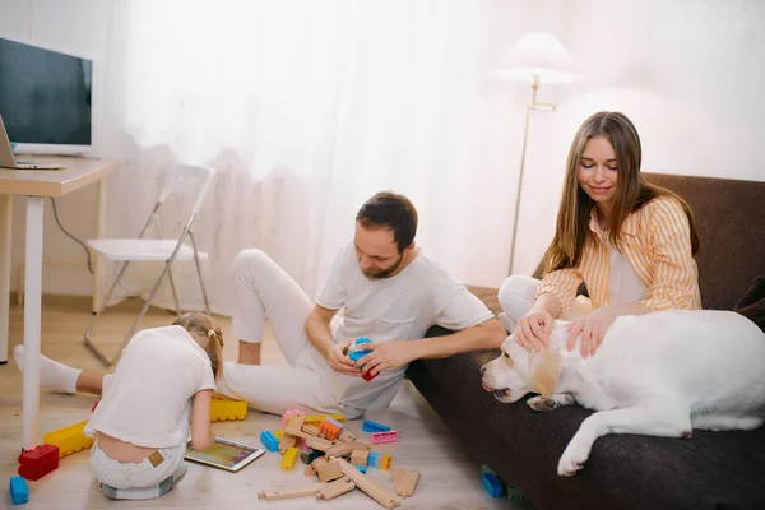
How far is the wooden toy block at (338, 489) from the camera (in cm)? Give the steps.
Edge pixels: (315, 496), (352, 482)
True size ≈ 10.6 cm
Size in the image = √((352 - 315)² + (496 - 482)²) = 40 px
Focal length ≈ 720 px
Distance = focal length × true size / size in the image = 720 × 10.6 / 40 = 190.8 cm
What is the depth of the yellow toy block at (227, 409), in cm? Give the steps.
Edge pixels: (211, 409), (248, 409)
True size ≈ 12.2 cm
Size in the image = 248 - 211 = 37 px
Distance = focal length × true size / size in the image = 720 × 12.2 / 37 = 237.4 cm
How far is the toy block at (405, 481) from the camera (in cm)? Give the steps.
Edge pixels: (391, 477), (420, 477)
True size ≈ 8.0 cm
Size in the image = 420 - 391 = 29 px
Distance = focal length × true size / size in the image = 720 × 8.0 / 29 = 198.6 cm
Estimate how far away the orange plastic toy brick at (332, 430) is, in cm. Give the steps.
Edge pixels: (320, 423), (341, 433)
True size ≈ 7.2 cm
Size in the image = √((341 - 320)² + (433 - 423)²) = 23 px
Distance = focal length × true size / size in the image = 720 × 7.2 / 23 = 225.4 cm
